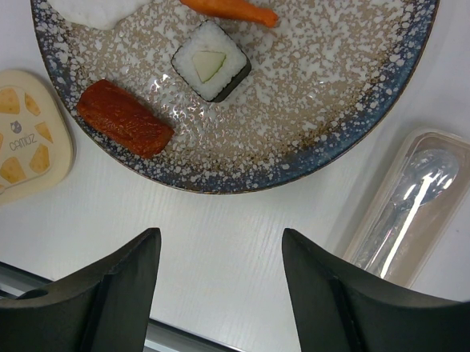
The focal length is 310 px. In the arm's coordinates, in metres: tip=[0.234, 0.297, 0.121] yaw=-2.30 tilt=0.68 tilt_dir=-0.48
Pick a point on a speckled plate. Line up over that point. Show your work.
Speckled plate: pixel (335, 64)
Spot straight below the gripper: (245, 195)
Gap right in the picture ≈ 0.060 m
Gap up in the picture ≈ 0.092 m
Picture right, in the arm's axes = (cos(yaw), sin(yaw)) = (cos(-2.30), sin(-2.30)) = (-0.666, -0.746)
Picture up, in the arm's axes = (-sin(yaw), cos(yaw)) = (0.746, -0.666)
Move = gap right × picture right + gap up × picture up = 0.060 × (-0.666, -0.746) + 0.092 × (0.746, -0.666) = (0.029, -0.106) m
Goal = tip + move = (0.234, 0.297) + (0.029, -0.106) = (0.263, 0.191) m
Distance to move = √(0.029² + (-0.106)²) = 0.110 m
Already lined up (within 0.02 m)? 0.110 ≥ 0.02, so no
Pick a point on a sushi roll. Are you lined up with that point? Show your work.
Sushi roll: pixel (210, 63)
Spot straight below the gripper: (245, 195)
Gap right in the picture ≈ -0.021 m
Gap up in the picture ≈ 0.091 m
Picture right, in the arm's axes = (cos(yaw), sin(yaw)) = (cos(-2.30), sin(-2.30)) = (-0.666, -0.746)
Picture up, in the arm's axes = (-sin(yaw), cos(yaw)) = (0.746, -0.666)
Move = gap right × picture right + gap up × picture up = -0.021 × (-0.666, -0.746) + 0.091 × (0.746, -0.666) = (0.082, -0.045) m
Goal = tip + move = (0.234, 0.297) + (0.082, -0.045) = (0.316, 0.252) m
Distance to move = √(0.082² + (-0.045)²) = 0.094 m
Lined up (within 0.02 m)? 0.094 ≥ 0.02, so no
